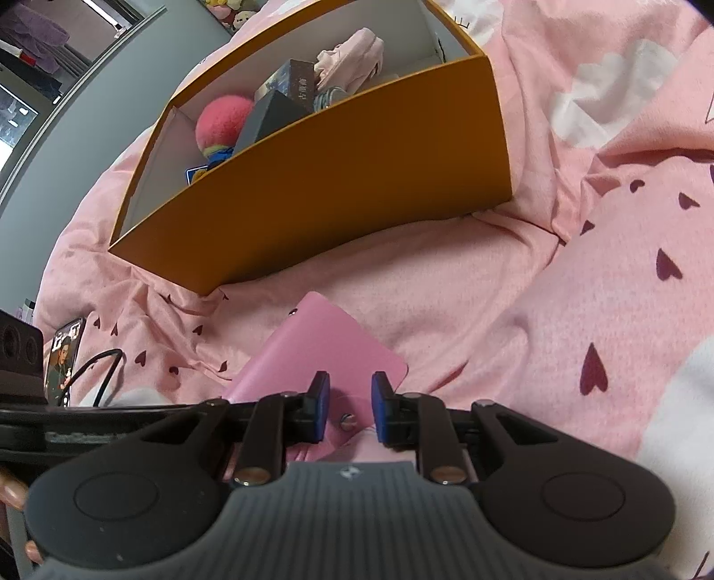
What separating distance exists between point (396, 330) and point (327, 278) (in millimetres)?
69

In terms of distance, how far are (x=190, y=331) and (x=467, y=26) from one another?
438 mm

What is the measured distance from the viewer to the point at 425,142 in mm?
159

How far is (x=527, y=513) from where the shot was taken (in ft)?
0.139

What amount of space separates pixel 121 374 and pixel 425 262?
0.822 feet

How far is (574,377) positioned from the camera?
8.4cm

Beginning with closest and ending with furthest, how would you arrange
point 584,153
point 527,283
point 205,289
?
1. point 527,283
2. point 584,153
3. point 205,289

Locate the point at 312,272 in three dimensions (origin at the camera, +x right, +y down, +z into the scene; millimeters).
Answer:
(-29, -21, 253)

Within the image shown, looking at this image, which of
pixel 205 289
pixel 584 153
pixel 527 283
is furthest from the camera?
pixel 205 289

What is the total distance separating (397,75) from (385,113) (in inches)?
8.56

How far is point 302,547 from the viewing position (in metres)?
0.039

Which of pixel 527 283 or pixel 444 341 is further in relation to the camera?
pixel 444 341

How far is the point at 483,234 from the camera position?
19.3 centimetres

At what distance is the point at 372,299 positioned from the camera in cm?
21.6

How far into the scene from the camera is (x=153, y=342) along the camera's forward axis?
257 mm

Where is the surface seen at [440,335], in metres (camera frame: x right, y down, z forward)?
(0.051, 0.020, 0.186)

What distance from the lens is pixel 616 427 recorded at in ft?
0.212

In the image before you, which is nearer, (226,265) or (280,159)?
(280,159)

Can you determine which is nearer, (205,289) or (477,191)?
(477,191)

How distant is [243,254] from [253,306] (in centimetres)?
4.9

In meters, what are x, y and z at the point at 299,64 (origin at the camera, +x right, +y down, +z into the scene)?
(-0.041, -0.190, 0.219)

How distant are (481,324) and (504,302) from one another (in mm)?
17

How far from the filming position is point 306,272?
0.838 ft
